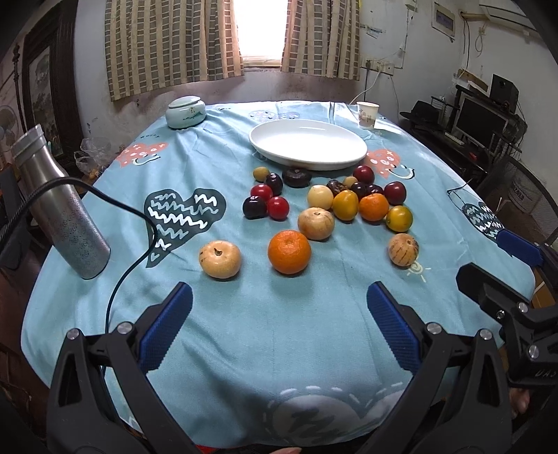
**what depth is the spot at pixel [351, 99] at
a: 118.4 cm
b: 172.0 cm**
a: 118.4 cm

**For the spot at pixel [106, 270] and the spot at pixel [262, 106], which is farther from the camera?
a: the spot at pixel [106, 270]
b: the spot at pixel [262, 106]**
b: the spot at pixel [262, 106]

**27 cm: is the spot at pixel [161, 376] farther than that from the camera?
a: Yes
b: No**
b: No

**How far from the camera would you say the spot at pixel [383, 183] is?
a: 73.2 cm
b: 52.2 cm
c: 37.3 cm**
c: 37.3 cm

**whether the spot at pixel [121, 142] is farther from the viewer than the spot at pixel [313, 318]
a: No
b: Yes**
b: Yes

